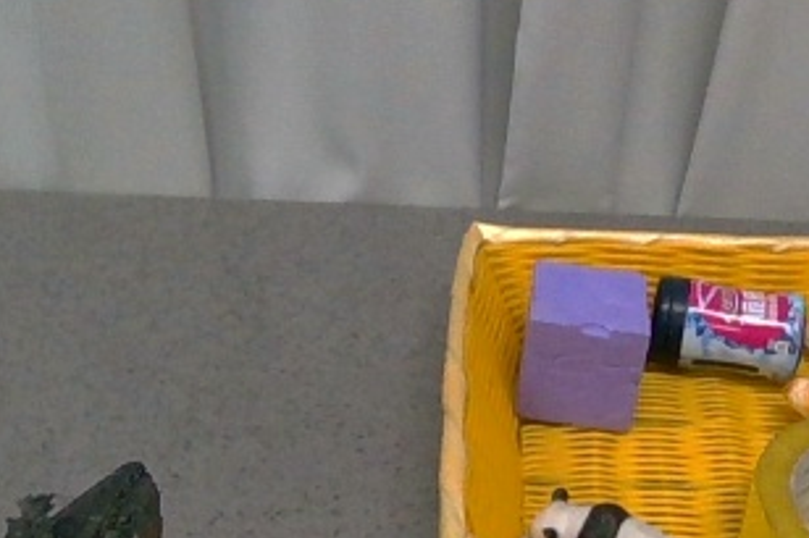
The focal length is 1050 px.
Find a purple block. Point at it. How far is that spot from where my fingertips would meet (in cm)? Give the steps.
Where the fingertips would meet: pixel (598, 502), depth ≈ 10.2 cm
Purple block: pixel (589, 321), depth ≈ 49.9 cm
Ahead = object depth - fingertip depth = 49.9 - 10.2 = 39.7 cm
Right of the fingertips ≈ 3.6 cm
Down from the fingertips ≈ -1.4 cm
Straight-line distance = √(ahead² + right² + down²) = √(39.7² + 3.6² + (-1.4)²) = 39.9 cm
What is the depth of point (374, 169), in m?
0.722
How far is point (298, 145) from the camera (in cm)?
71.5
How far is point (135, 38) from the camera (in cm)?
66.3
